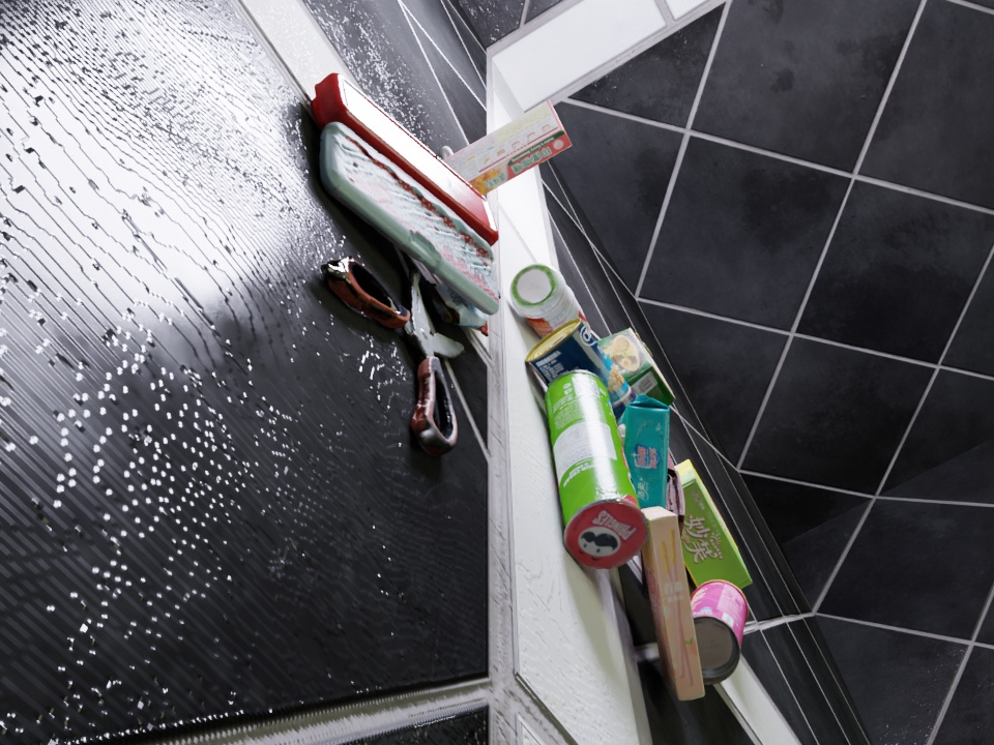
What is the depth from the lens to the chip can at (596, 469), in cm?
89.7
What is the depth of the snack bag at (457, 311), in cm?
82.7
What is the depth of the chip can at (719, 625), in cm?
104.6
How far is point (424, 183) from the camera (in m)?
0.78
